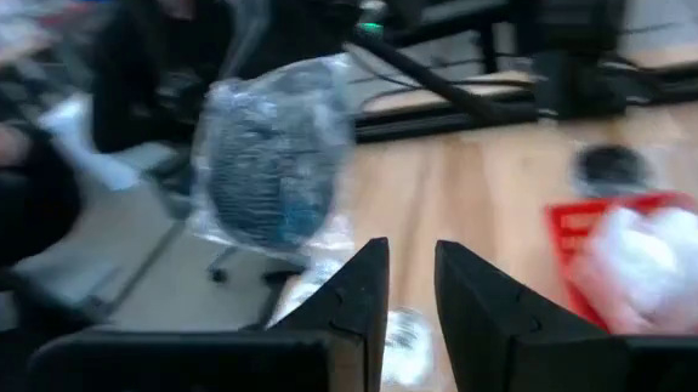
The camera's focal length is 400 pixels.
Does dragging the red basket located at (574, 217) leftward take it away from the middle of the image? Return JSON.
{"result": "no"}
Which side edge of the frame is the red basket located at (574, 217) closest to: left or right? Return JSON.
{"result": "right"}
